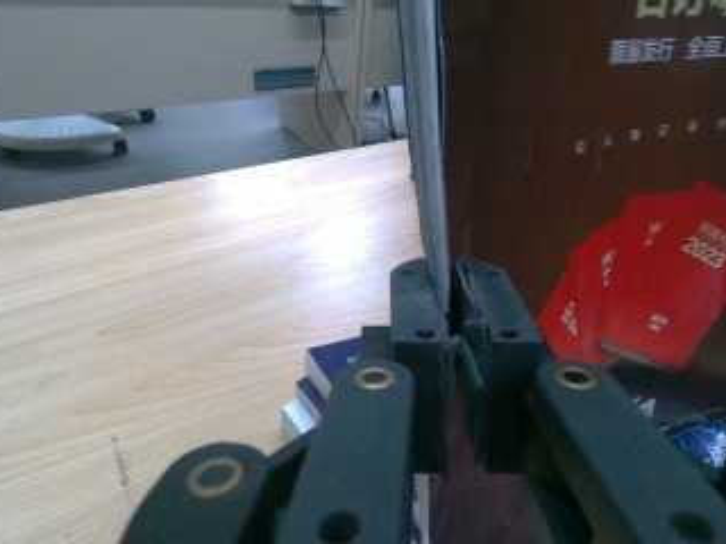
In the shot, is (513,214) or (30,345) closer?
(513,214)

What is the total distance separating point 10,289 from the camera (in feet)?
1.08

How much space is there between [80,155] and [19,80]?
55.5cm

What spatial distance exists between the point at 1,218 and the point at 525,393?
44.7cm

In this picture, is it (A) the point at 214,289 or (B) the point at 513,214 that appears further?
(A) the point at 214,289

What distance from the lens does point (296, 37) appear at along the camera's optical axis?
1531 mm

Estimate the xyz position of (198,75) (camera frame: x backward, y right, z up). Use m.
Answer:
(-1.429, -0.466, 0.559)

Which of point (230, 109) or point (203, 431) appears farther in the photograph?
point (230, 109)

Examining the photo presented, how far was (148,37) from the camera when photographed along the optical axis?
4.296 feet

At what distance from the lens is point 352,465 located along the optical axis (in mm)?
53

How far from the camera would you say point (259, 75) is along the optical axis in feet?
5.01

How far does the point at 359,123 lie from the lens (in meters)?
1.81

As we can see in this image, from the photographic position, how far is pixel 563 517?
0.06 m

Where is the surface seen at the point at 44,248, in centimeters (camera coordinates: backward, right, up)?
(-37.0, -23.1, 1.7)

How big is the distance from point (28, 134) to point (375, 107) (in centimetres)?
129.4

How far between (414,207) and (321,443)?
41.9 centimetres

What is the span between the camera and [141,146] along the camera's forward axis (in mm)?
1840
